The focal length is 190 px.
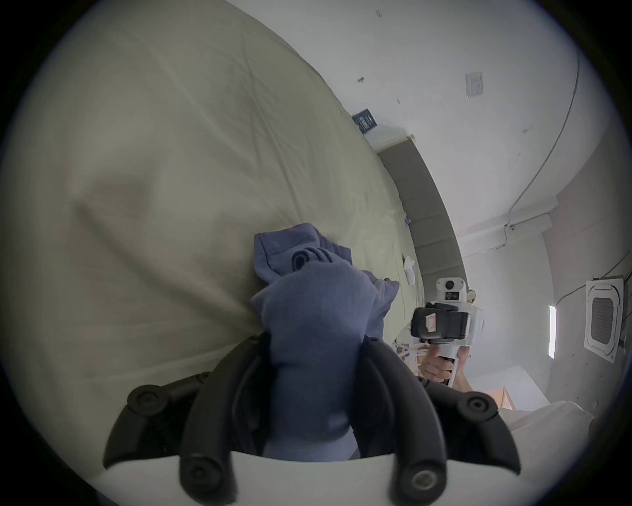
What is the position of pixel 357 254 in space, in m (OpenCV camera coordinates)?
(0.065, 0.001, 0.288)

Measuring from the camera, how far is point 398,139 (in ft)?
3.797

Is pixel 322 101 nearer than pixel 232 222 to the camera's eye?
No

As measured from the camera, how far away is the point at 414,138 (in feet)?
3.632

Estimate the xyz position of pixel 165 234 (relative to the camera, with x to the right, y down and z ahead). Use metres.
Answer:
(-0.075, -0.010, 0.073)

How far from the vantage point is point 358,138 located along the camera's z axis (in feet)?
2.295

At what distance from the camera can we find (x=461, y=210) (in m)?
1.912

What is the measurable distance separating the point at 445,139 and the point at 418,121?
0.381 metres

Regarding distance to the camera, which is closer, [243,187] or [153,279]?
[153,279]

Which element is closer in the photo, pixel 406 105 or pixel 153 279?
pixel 153 279

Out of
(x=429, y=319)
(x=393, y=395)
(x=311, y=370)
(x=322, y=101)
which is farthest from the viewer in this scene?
(x=322, y=101)

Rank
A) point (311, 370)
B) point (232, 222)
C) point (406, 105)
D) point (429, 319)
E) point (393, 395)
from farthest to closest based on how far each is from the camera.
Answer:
point (406, 105) → point (429, 319) → point (232, 222) → point (311, 370) → point (393, 395)

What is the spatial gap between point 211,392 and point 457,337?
0.818ft

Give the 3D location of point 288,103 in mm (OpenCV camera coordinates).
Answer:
(-44, -238, 230)

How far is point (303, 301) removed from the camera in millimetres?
87

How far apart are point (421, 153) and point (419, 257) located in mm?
1041

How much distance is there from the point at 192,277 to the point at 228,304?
0.084ft

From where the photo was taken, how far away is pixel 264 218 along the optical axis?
13.6cm

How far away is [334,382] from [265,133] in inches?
8.38

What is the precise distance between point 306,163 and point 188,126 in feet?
0.500

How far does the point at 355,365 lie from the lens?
3.15 inches

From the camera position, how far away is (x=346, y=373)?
0.252ft

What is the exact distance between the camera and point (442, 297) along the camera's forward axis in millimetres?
241
